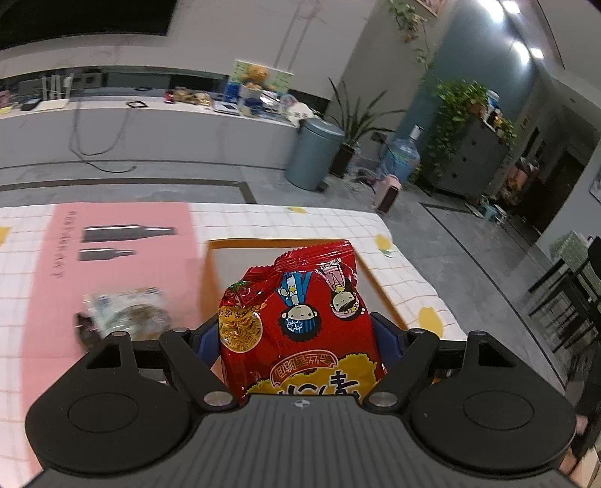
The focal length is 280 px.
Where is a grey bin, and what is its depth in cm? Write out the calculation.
Position in the image: (313, 154)
Edge pixels: (293, 146), (332, 163)
Apparent size = sqrt((332 - 293)**2 + (163 - 146)**2) = 43 px
True size ~ 24.5 cm
Distance from the camera = focal length * true size / apparent size = 280 * 24.5 / 43 = 159.5 cm
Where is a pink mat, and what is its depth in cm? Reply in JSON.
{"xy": [112, 262], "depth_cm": 35.1}
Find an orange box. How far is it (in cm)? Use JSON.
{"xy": [262, 243], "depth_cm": 34.4}
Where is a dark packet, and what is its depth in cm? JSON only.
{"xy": [84, 332], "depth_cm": 23.7}
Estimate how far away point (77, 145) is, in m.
1.00
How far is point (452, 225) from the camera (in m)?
2.16
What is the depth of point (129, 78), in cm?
112.4
